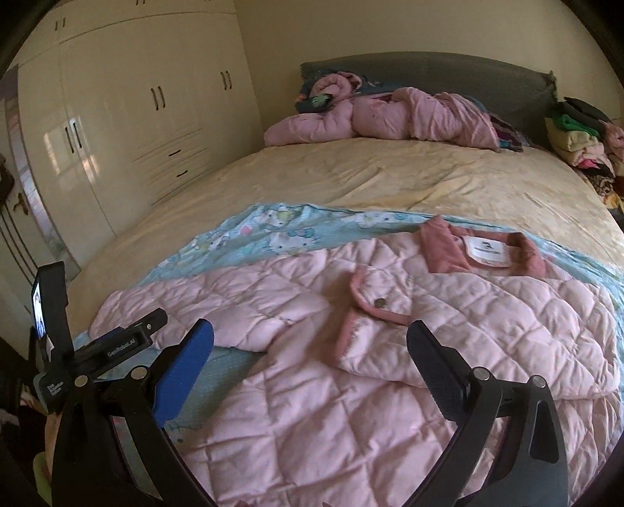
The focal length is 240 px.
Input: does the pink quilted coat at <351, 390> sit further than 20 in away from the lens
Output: no
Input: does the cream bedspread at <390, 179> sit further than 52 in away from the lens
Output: no
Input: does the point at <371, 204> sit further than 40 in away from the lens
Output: no
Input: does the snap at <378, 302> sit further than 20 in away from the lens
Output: no
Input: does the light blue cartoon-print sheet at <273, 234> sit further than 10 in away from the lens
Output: yes
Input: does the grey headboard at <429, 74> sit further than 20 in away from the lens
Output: yes
